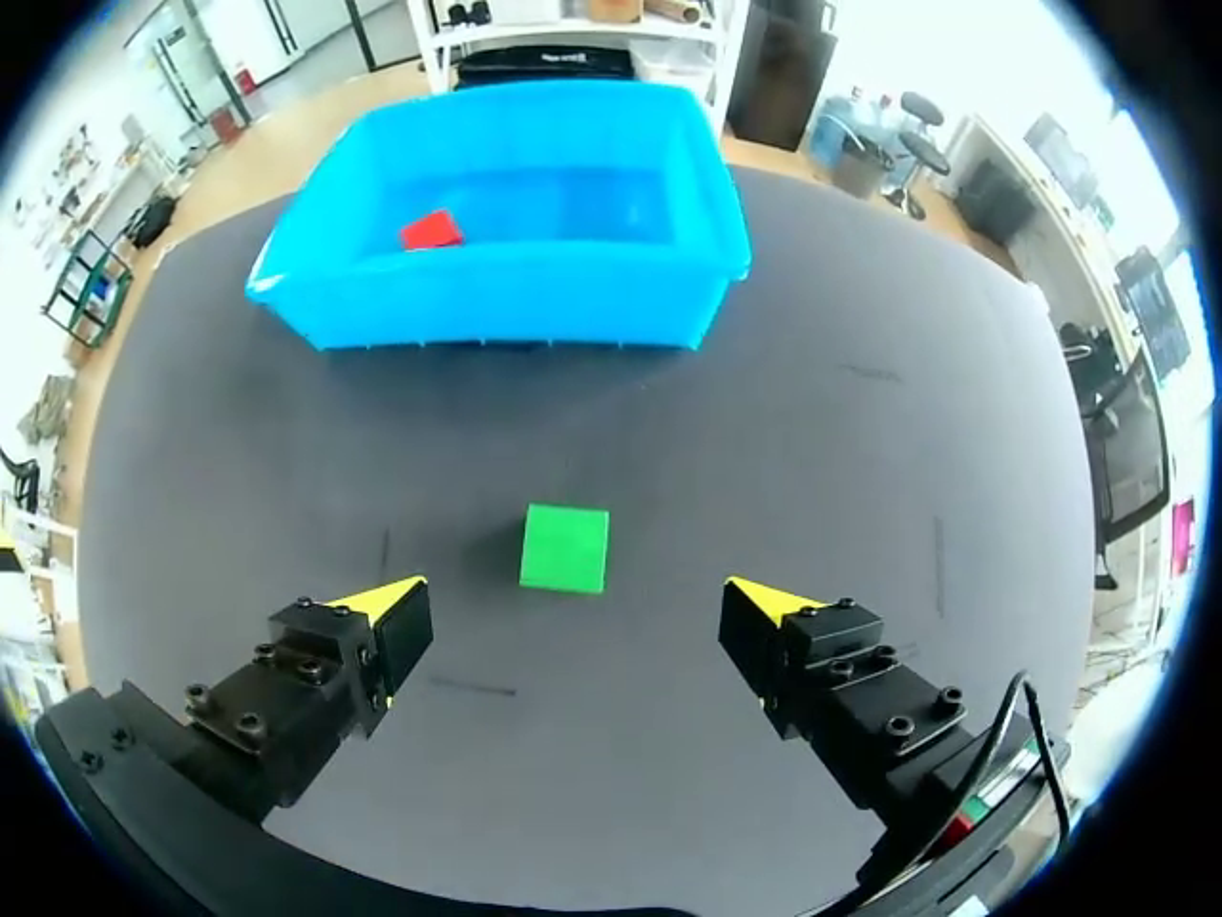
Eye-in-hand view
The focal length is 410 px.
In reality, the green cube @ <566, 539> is 3 centimetres wide.
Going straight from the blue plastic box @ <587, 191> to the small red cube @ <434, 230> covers 11 centimetres.
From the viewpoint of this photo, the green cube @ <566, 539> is 14 centimetres away.
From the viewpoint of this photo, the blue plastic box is 23 centimetres away.
